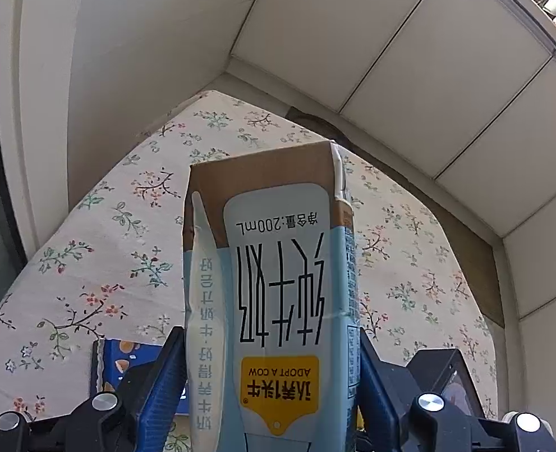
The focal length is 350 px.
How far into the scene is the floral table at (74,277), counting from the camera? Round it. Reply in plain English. About 26 cm from the camera.
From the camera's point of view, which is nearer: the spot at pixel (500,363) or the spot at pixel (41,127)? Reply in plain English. The spot at pixel (41,127) is closer to the camera.
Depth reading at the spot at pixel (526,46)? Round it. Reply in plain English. Estimated at 70 cm.
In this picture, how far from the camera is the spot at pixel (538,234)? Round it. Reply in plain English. 97 cm, roughly.
